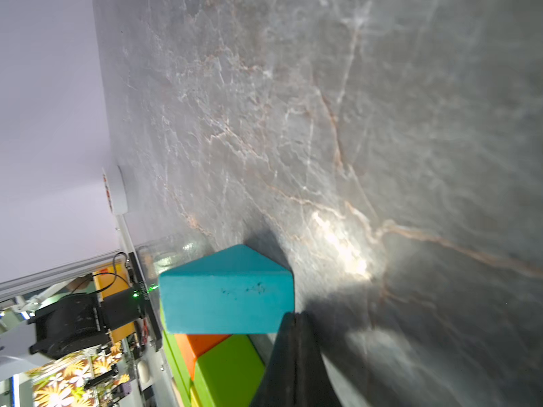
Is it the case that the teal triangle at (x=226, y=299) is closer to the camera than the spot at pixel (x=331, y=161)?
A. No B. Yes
A
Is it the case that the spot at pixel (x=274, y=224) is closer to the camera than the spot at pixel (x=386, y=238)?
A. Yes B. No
B
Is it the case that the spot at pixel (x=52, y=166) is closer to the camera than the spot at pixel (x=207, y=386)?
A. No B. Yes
A
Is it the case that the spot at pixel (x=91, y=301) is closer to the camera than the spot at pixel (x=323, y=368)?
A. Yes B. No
B
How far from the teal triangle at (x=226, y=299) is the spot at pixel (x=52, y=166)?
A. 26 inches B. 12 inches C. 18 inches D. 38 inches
A
